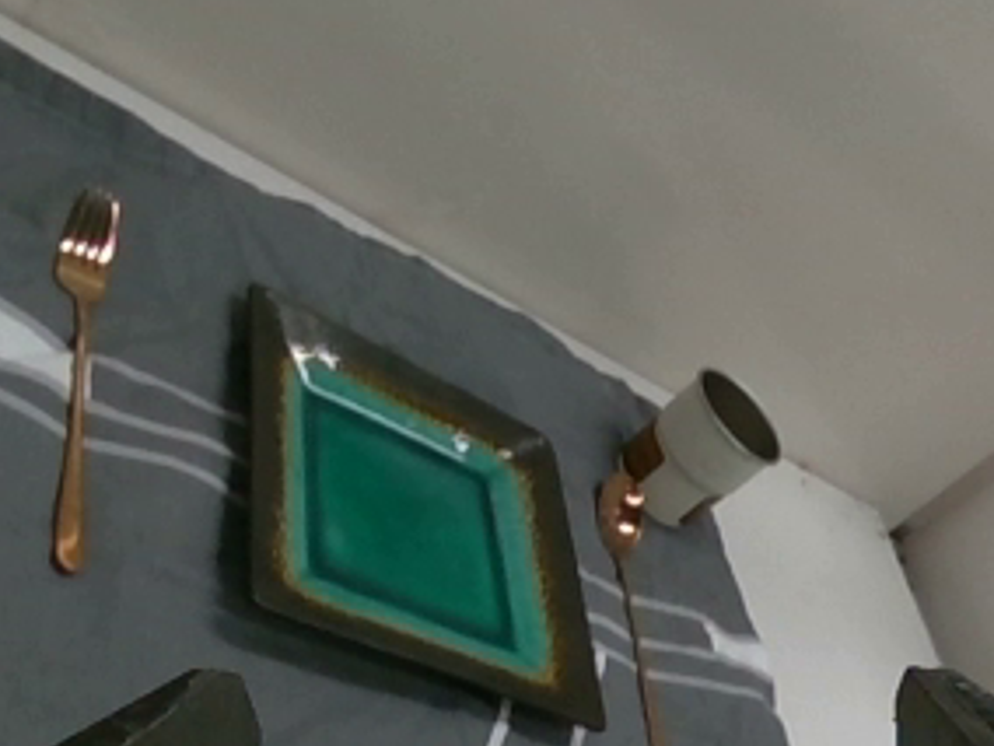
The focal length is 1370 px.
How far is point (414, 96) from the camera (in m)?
0.795
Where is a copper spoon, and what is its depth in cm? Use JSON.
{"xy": [621, 516], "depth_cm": 83.2}
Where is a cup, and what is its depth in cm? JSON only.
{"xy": [715, 439], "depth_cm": 85.1}
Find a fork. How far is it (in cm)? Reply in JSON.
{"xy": [92, 229], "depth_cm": 63.3}
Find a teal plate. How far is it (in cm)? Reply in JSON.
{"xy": [411, 523], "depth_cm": 69.2}
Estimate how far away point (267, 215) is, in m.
0.746
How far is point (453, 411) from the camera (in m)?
0.760
